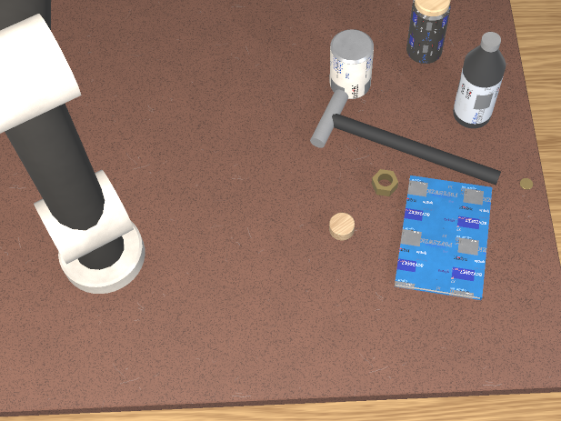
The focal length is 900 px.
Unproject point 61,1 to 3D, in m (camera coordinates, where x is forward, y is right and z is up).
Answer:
(1.727, -0.419, 0.400)

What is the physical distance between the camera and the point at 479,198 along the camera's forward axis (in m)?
1.478

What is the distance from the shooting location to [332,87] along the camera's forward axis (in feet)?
5.232

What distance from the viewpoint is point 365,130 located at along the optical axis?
1535mm

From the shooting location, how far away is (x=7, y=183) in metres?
1.541

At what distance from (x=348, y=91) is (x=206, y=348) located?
0.517m

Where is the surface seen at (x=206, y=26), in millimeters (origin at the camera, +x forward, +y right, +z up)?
(1685, -138, 345)

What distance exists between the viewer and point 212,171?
5.040 feet

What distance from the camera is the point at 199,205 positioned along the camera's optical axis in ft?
4.942

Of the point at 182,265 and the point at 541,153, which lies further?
the point at 541,153

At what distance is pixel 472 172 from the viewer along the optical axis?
4.897ft

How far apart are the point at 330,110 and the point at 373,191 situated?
0.165 meters

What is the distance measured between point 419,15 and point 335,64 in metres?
0.166

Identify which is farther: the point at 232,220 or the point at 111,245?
the point at 232,220

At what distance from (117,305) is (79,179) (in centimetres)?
30.8

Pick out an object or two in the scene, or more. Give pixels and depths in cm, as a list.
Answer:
- bottle (479,83): 144.2 cm
- book (445,237): 144.7 cm
- can (351,63): 150.1 cm
- jar (428,25): 152.7 cm

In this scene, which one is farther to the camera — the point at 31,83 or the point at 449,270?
the point at 449,270

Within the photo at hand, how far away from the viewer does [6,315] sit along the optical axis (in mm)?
1427
